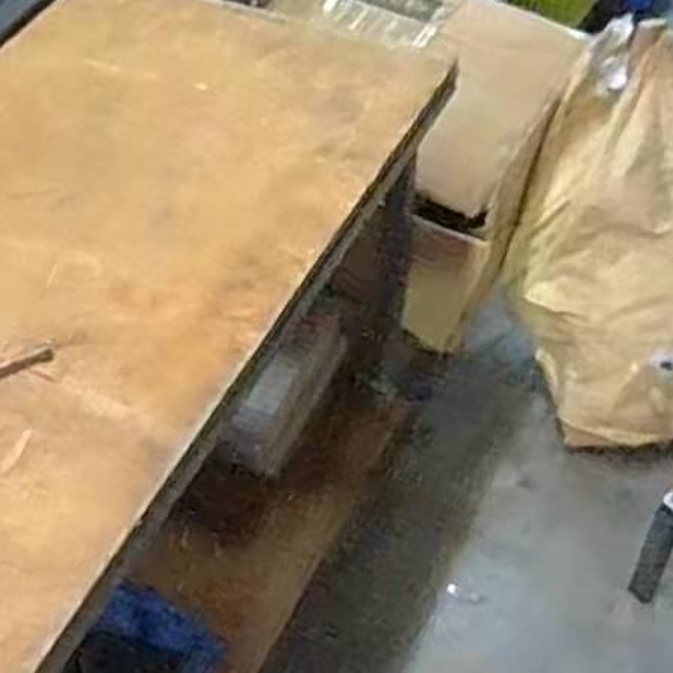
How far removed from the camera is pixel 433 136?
1.431m

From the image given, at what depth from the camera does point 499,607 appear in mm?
1523

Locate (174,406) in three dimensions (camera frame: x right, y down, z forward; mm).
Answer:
(-133, 57, 797)

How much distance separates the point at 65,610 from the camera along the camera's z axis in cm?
69.0

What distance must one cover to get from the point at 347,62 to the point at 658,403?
810 mm

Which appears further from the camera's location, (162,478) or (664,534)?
(664,534)

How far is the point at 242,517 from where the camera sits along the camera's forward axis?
1.360 metres

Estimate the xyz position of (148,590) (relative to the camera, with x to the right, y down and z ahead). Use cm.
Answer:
(-24.8, 33.4, 127.7)

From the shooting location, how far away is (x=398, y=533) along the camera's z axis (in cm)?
154.1

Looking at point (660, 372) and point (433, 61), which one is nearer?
point (433, 61)

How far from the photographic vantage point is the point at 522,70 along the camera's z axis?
4.742ft

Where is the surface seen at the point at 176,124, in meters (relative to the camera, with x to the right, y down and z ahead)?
(-0.173, -0.227, 1.049)

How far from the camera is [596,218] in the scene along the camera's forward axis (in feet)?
4.852

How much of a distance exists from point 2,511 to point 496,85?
1001 mm

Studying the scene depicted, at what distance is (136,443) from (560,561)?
3.203 feet

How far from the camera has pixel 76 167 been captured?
39.69 inches

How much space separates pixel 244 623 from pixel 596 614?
56.2 cm

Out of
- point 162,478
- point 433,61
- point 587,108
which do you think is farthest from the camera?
point 587,108

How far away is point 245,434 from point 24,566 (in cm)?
65.9

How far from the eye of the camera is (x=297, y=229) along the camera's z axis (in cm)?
94.7

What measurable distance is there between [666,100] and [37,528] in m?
1.094

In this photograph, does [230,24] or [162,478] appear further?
[230,24]

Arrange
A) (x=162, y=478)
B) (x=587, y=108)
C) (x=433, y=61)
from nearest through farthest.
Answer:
(x=162, y=478) < (x=433, y=61) < (x=587, y=108)
